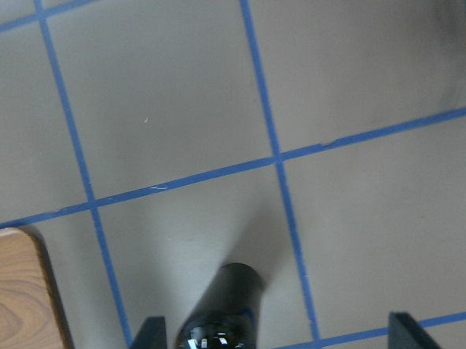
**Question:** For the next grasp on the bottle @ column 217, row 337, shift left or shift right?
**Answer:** Left.

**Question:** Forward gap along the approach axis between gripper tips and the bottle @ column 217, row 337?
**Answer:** 13.1 cm.

